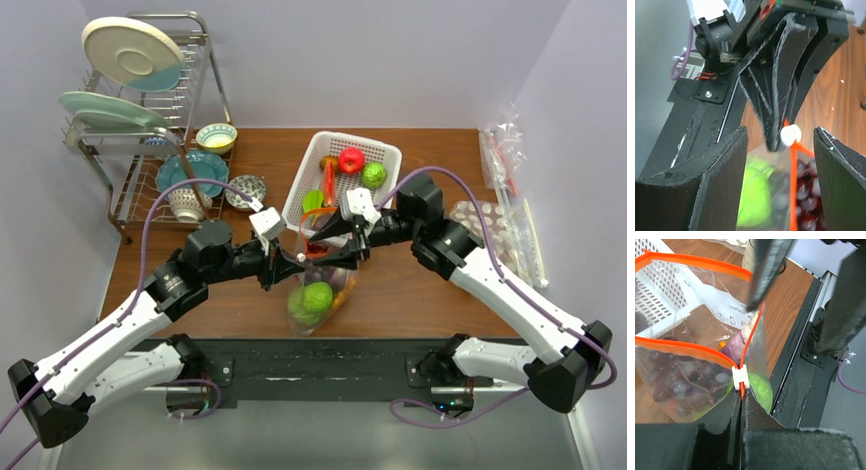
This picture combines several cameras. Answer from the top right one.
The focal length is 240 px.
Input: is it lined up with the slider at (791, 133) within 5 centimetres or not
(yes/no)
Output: yes
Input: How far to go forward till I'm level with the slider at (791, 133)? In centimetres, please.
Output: Something like 2.2 centimetres.
